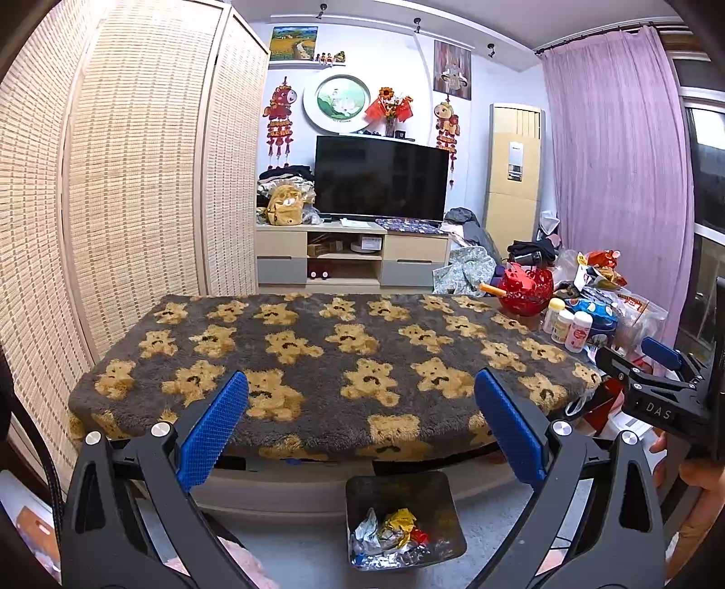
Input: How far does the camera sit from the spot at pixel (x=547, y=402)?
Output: Depth: 0.426m.
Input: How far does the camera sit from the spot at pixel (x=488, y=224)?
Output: Depth: 2.121m.
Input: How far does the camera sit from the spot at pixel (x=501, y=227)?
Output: Depth: 2.063m.
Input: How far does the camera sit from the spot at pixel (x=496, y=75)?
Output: Depth: 1.903m.
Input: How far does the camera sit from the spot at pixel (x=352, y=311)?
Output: Depth: 0.754m.
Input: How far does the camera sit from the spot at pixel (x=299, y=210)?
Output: Depth: 1.787m.
